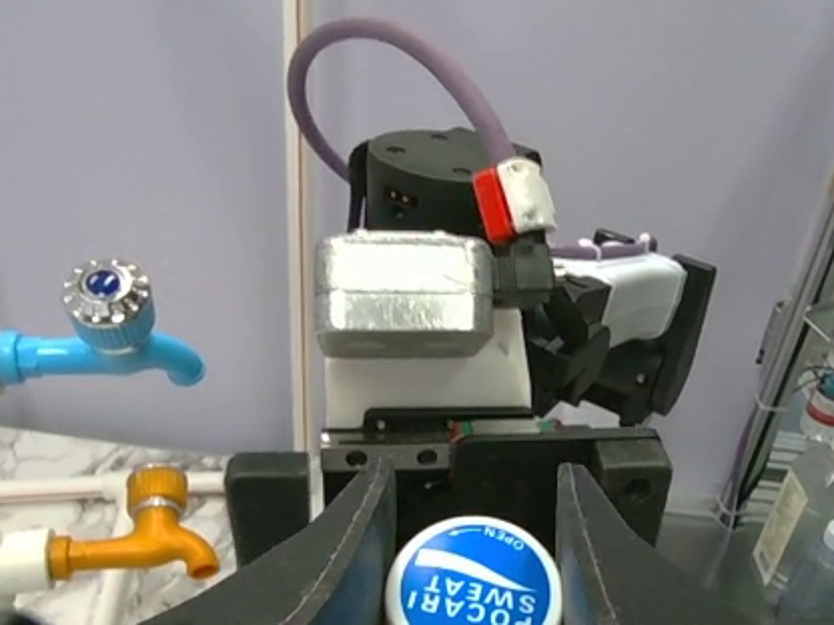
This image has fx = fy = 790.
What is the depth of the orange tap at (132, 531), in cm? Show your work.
Actual span ≈ 6.4 cm
Endpoints: (132, 473), (133, 568)
Span in the image = √((133 − 132)² + (568 − 473)²) = 95 px
Distance from the camera = focal length × actual span ÷ span in the image = 790 × 6.4 ÷ 95 = 53.2 cm
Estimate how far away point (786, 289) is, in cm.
87.4
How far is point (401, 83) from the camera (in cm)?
76.3
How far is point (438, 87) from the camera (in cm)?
76.3
